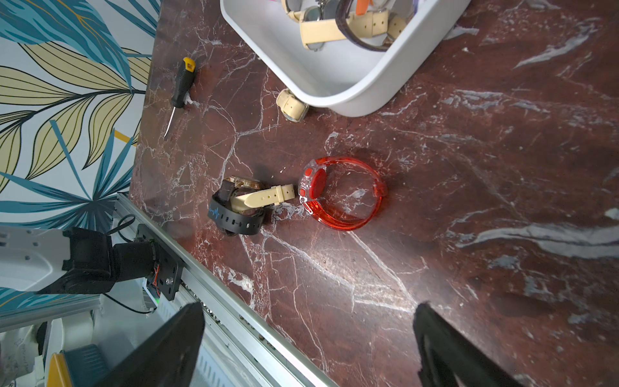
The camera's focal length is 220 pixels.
**left shift needed to align gripper with the box located at column 351, row 97?**
no

**What's the vertical misalignment between the gripper heading and the box located at column 351, row 97, seen in the wrist cam? Tell me briefly.**
Move 7.4cm up.

**would 18cm of forward travel leave the gripper short of the box located at column 351, row 97**
no

**whats the distance to the black watch located at column 234, row 214 from the gripper fingers
Tell me briefly.**
The black watch located at column 234, row 214 is 15.2cm away.

